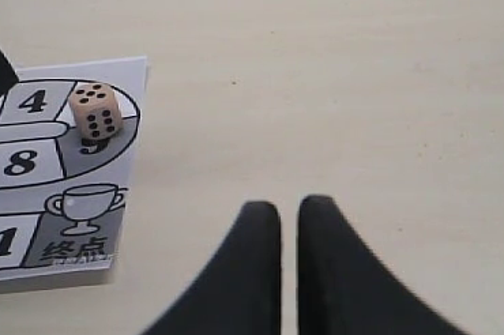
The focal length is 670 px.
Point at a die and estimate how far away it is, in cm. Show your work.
Location: (97, 117)
Opposite edges: (87, 83), (104, 138)
Size in pixels = √((104 − 87)² + (138 − 83)²) = 58 px
Actual size ≈ 3.9 cm
Depth = focal length × actual size ÷ size in pixels = 670 × 3.9 ÷ 58 = 45.1 cm
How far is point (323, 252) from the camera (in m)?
0.093
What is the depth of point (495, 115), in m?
0.440
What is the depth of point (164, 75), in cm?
50.6
